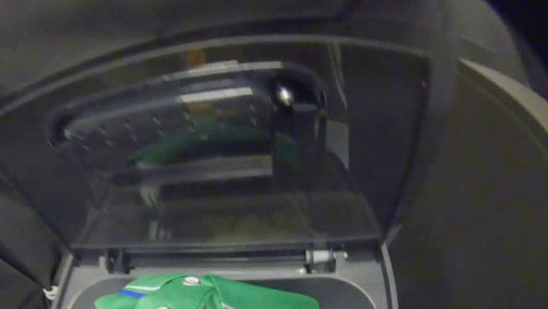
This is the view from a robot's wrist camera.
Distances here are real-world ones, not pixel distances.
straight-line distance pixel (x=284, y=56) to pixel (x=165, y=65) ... 7 cm
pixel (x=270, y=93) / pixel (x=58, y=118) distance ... 15 cm
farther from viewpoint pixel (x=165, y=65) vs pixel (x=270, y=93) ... Pixel (x=270, y=93)
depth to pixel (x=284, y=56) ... 17 cm
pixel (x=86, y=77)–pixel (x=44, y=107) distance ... 4 cm
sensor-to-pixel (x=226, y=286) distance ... 14 cm
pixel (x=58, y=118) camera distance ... 16 cm
